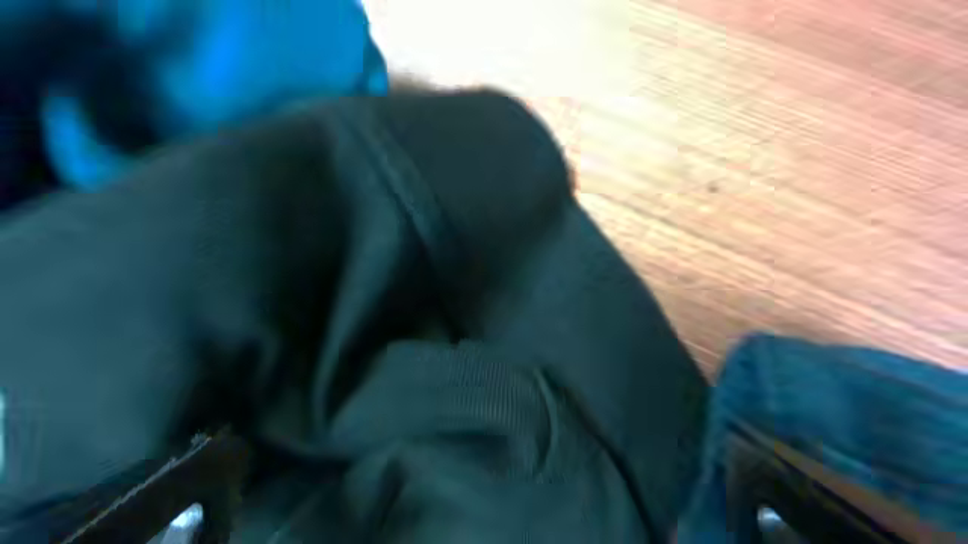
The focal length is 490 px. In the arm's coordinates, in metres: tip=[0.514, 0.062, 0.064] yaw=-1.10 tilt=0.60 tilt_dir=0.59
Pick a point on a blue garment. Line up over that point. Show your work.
Blue garment: at (132, 73)
Where the gripper would land: (490, 422)
Gap right in the picture ≈ -0.076 m
Gap up in the picture ≈ 0.077 m
Picture right, in the arm's axes = (cos(yaw), sin(yaw)) = (cos(-1.10), sin(-1.10)) = (0.454, -0.891)
Picture up, in the arm's axes = (-sin(yaw), cos(yaw)) = (0.891, 0.454)
Move = gap right · picture right + gap up · picture up = -0.076 · (0.454, -0.891) + 0.077 · (0.891, 0.454) = (0.034, 0.103) m
New position = tip + move = (0.514, 0.062) + (0.034, 0.103) = (0.548, 0.165) m
Distance to move = √(0.034² + 0.103²) = 0.108 m
Lined up before moving (within 0.02 m)? 0.108 ≥ 0.02, so no
